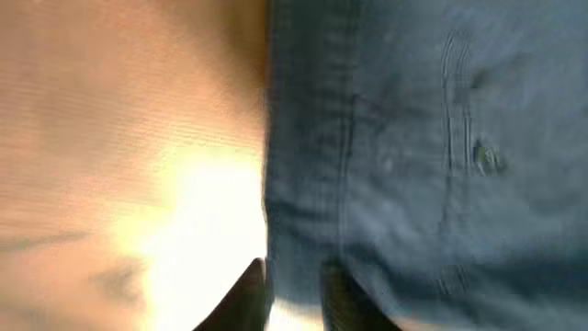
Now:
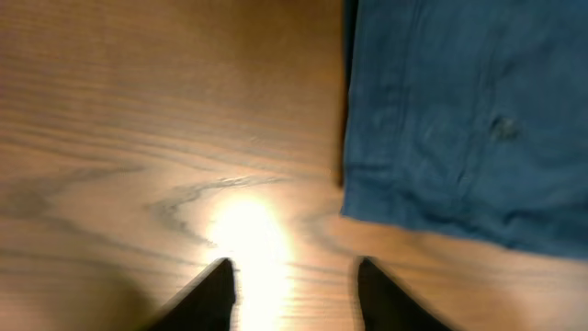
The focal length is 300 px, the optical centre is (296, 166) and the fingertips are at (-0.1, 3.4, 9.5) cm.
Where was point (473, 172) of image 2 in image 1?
[459, 220]
